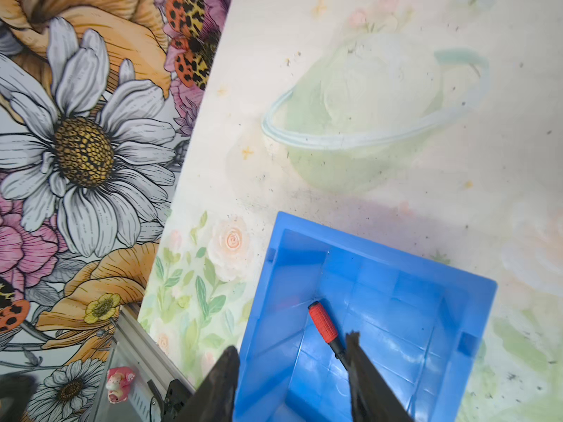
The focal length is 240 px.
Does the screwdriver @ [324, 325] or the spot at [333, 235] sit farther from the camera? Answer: the screwdriver @ [324, 325]
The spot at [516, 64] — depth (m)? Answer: 0.218 metres
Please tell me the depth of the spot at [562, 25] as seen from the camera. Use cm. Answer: 20.4 centimetres
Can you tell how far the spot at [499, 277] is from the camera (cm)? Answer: 20.1 centimetres
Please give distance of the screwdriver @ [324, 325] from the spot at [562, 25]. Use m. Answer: 0.345 metres
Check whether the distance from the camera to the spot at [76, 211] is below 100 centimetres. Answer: yes
